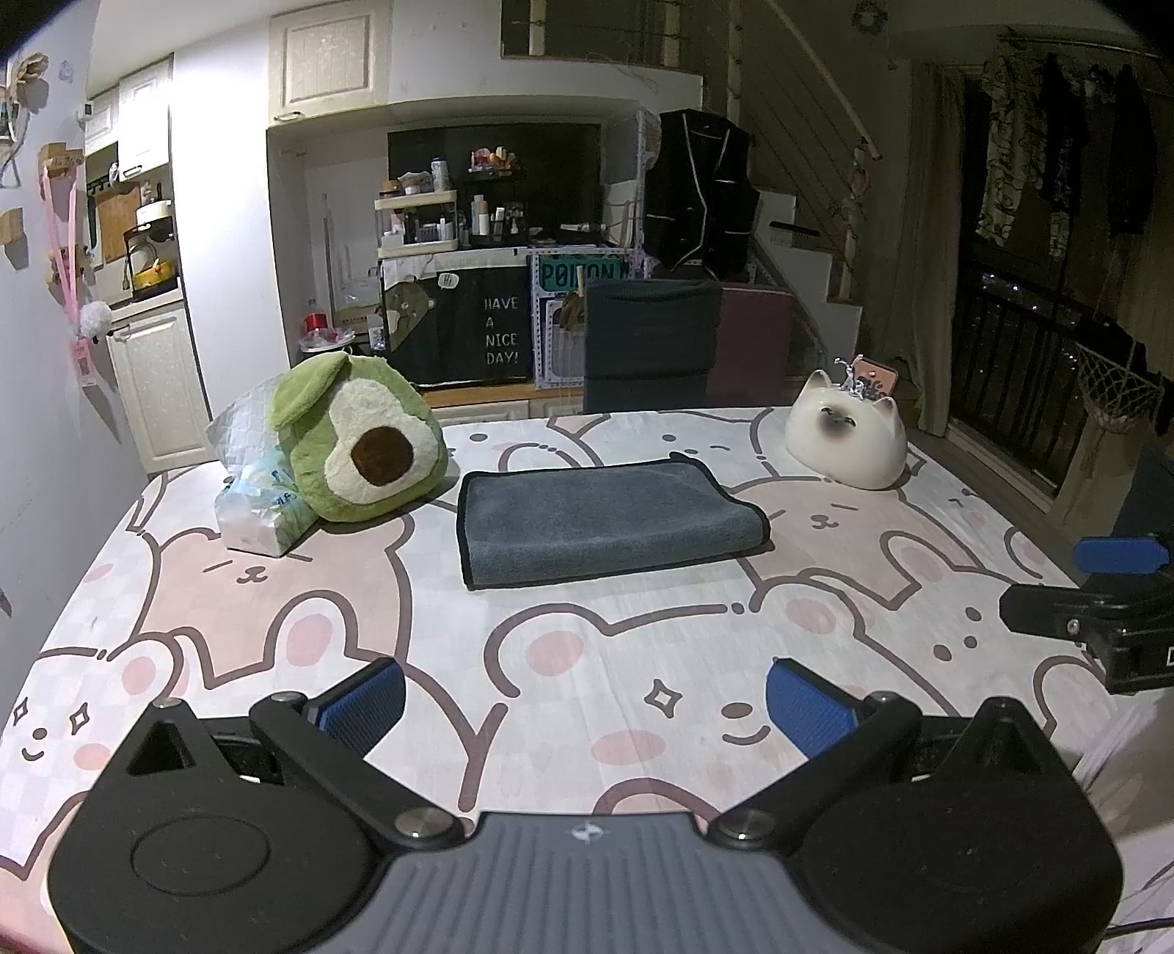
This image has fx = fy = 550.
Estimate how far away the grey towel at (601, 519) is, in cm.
54.8
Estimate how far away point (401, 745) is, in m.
0.343
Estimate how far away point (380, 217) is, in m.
1.843
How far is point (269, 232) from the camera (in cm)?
158.8
